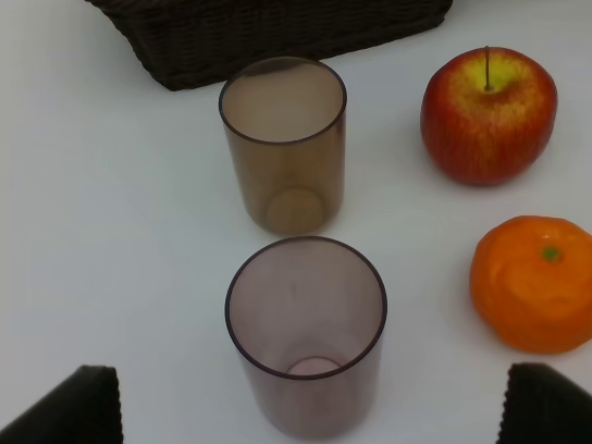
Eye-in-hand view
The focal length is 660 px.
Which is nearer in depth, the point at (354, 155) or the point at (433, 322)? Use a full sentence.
Comparing how far the point at (354, 155) and the point at (433, 322) are from the camera, the nearer is the point at (433, 322).

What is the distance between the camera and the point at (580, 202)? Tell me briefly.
The point at (580, 202) is at a depth of 45.0 cm.

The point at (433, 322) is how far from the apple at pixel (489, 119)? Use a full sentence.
The Euclidean distance from the apple at pixel (489, 119) to the point at (433, 322) measures 12.9 cm.

